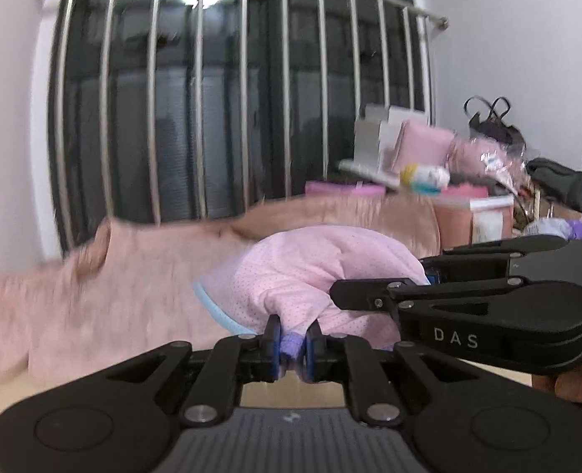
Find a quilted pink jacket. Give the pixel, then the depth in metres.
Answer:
[96,296], 0.481 metres

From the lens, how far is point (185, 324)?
411mm

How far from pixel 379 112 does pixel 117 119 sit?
30.06 inches

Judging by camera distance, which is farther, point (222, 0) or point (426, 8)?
point (426, 8)

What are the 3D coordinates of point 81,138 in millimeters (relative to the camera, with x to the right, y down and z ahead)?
(-597, -285, 714)

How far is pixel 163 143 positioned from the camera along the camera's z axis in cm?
80.2

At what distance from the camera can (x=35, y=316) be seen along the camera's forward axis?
0.387m

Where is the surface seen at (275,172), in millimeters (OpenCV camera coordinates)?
(-50, -206, 990)

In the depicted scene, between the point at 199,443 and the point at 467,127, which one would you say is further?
the point at 467,127

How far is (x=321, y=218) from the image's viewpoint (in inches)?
29.94

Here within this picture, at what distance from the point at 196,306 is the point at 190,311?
0.017 metres

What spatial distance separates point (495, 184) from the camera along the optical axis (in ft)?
1.836

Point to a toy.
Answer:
[427,177]

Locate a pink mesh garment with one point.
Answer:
[315, 262]

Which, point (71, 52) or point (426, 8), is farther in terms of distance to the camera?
point (426, 8)

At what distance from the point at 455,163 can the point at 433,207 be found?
334 mm

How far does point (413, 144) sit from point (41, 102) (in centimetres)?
108.2

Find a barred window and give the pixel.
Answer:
(231, 98)

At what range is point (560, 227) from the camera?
19.02 inches

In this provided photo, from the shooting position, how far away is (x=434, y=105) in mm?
1137

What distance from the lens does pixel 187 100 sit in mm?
803
